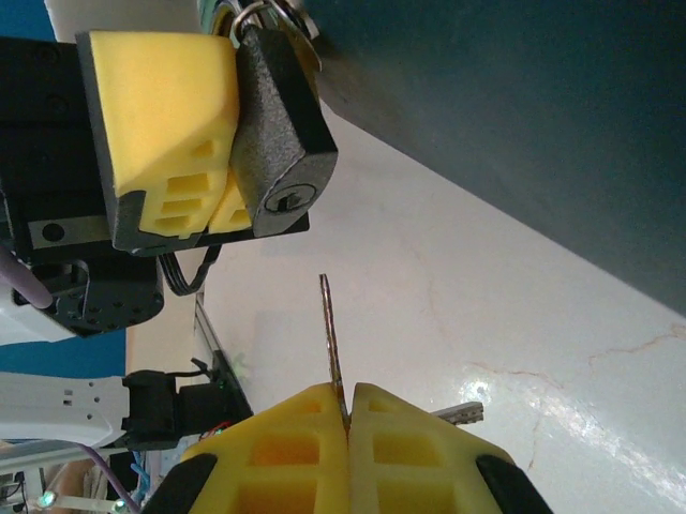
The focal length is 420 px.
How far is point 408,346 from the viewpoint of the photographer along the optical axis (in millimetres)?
229

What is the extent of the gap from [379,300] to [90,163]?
0.17m

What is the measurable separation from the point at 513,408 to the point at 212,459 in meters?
0.14

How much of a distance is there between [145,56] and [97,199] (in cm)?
7.5

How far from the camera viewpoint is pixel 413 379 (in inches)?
8.85

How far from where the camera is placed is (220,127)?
8.4 centimetres

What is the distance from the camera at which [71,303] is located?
0.797 feet

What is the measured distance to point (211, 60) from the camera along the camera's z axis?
81 millimetres

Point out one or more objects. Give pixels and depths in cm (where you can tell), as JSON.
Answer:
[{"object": "padlock", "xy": [281, 129], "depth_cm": 7.8}, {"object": "key", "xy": [330, 333]}, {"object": "blue tin", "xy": [515, 107]}]

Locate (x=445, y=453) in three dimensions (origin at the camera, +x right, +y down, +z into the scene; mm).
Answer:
(16, 31, 65)

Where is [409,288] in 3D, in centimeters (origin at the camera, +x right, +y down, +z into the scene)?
(3.7, 1.7, 22.9)

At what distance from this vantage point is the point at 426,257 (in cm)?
21.7

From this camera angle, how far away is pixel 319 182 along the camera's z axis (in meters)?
0.09

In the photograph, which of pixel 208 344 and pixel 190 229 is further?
pixel 208 344

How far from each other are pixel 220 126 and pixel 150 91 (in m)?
0.01

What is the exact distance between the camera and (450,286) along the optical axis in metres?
0.20

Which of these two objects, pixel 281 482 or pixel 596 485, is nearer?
pixel 281 482

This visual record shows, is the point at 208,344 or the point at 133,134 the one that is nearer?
the point at 133,134
